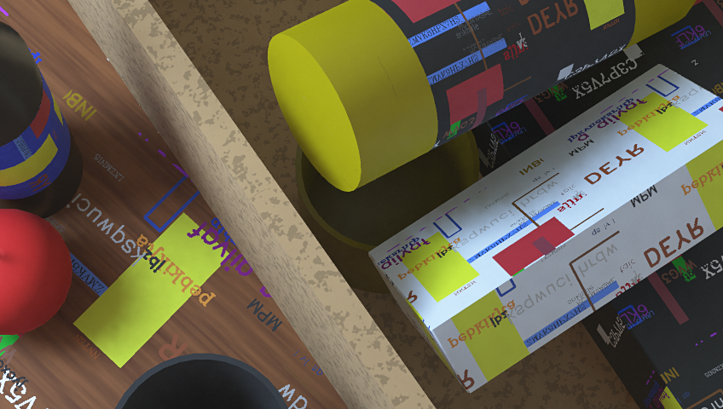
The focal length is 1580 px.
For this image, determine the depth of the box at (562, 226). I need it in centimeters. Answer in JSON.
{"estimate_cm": 68.8}
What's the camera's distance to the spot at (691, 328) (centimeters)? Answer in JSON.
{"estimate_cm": 73.5}
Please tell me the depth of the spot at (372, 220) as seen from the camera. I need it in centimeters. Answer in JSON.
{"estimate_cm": 85.1}
